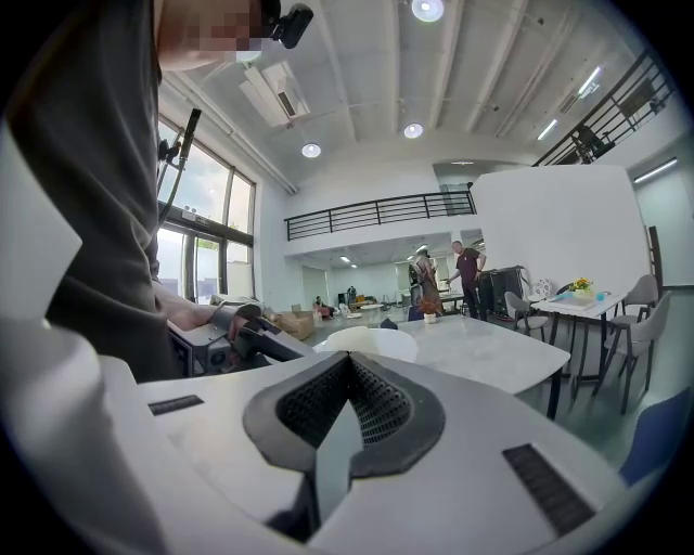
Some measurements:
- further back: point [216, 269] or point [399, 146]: point [399, 146]
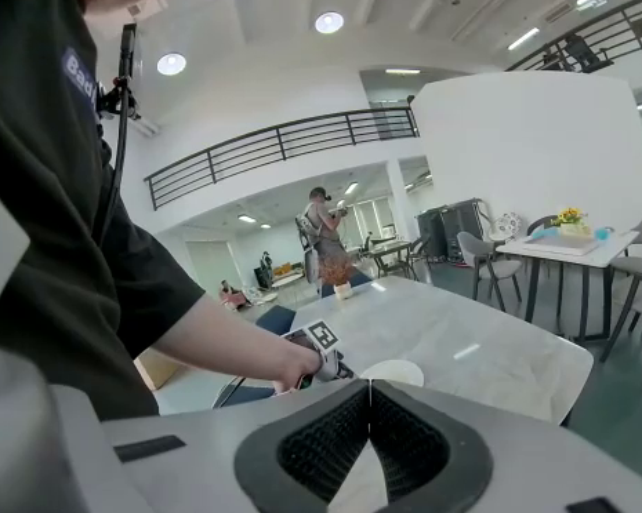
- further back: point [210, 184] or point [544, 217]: point [210, 184]
